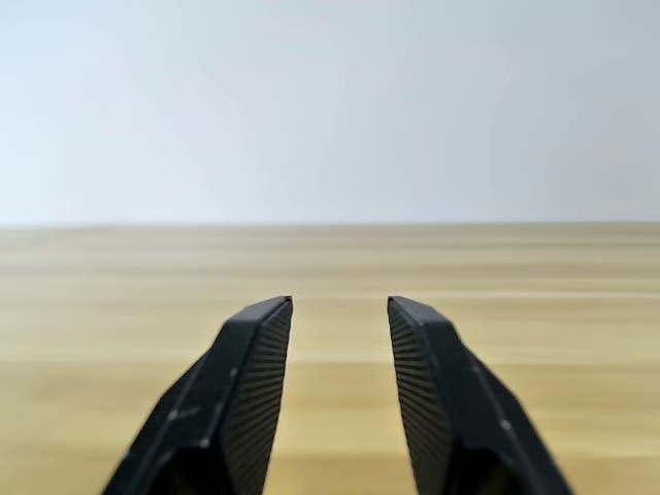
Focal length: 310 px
Please verify whether the lens is less than 10cm from the spot at 263,468. Format: JSON
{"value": true}

Please report the distance between the lens and the spot at 471,363. In centimeters, please. Format: JSON
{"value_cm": 6.4}

Let me check the distance from the spot at 263,468 to the spot at 471,363. In centimeters, please. Format: JSON
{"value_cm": 5.1}

The spot at 483,371 is how far from the camera? In centimeters, please. Format: JSON
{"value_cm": 6.3}

What's the distance from my viewpoint to the spot at 423,338? In centimeters, please. Format: JSON
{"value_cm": 6.9}

